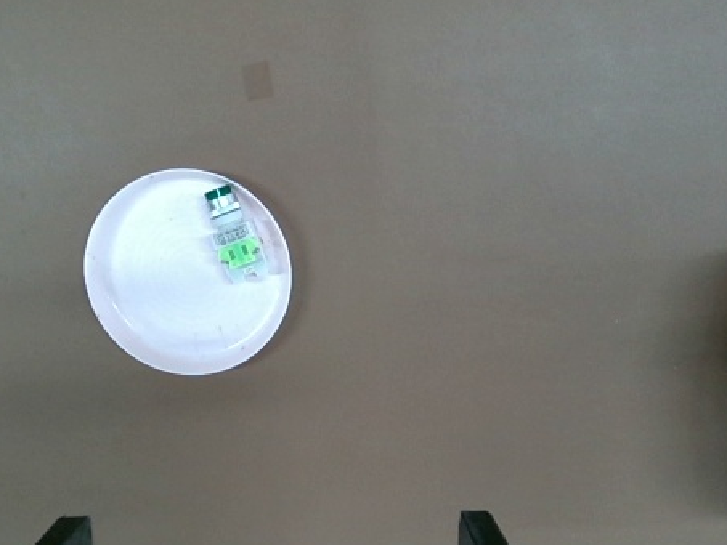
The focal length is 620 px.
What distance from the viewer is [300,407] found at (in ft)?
1.890

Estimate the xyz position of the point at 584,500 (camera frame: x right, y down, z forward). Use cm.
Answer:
(20.9, 21.7, 59.6)

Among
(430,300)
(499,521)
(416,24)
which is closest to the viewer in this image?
(416,24)

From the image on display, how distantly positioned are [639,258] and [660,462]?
195 millimetres

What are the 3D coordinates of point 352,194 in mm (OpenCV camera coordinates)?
(-11, -68, 545)

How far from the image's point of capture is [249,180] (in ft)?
1.777

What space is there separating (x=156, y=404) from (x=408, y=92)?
365 millimetres

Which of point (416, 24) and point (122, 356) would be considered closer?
point (416, 24)

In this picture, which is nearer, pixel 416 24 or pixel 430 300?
pixel 416 24

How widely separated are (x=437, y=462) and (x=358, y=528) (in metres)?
0.102

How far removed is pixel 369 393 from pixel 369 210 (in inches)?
6.62

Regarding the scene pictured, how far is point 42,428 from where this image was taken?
57.6 centimetres

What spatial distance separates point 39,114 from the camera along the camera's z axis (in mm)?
529

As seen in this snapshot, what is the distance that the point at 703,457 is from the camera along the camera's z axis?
1.938 ft

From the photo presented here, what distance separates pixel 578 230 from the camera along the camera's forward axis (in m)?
0.554

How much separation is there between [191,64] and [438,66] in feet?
0.685

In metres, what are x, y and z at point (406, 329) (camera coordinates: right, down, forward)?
(0.038, 0.052, 0.566)

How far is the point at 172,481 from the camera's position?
58.7 cm

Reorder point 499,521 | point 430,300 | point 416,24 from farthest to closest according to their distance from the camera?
point 499,521
point 430,300
point 416,24

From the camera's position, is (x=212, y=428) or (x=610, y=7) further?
(x=212, y=428)

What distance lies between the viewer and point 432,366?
0.572m

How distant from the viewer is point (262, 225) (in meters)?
0.541

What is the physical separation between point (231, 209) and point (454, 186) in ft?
0.630
